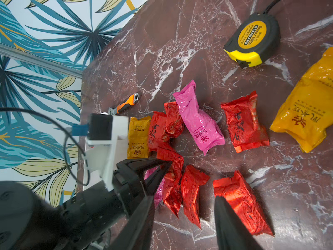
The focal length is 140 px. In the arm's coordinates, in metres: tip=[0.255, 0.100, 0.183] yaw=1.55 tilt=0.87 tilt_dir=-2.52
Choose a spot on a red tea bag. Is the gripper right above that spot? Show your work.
Red tea bag: pixel (172, 159)
Going straight down, the gripper lands at: (242, 175)
Gap right in the picture ≈ -0.120 m
Gap up in the picture ≈ 0.020 m
Picture right, in the arm's axes = (cos(yaw), sin(yaw)) = (cos(1.55), sin(1.55)) = (0.021, 1.000)
Picture up, in the arm's axes = (-sin(yaw), cos(yaw)) = (-1.000, 0.021)
Move = gap right × picture right + gap up × picture up = -0.120 × (0.021, 1.000) + 0.020 × (-1.000, 0.021) = (-0.023, -0.120) m
Target = tip + move = (0.255, 0.100) + (-0.023, -0.120) = (0.232, -0.020) m
Length of the move = √((-0.023)² + (-0.120)²) = 0.122 m
Lined up (within 0.02 m)? 0.122 ≥ 0.02, so no
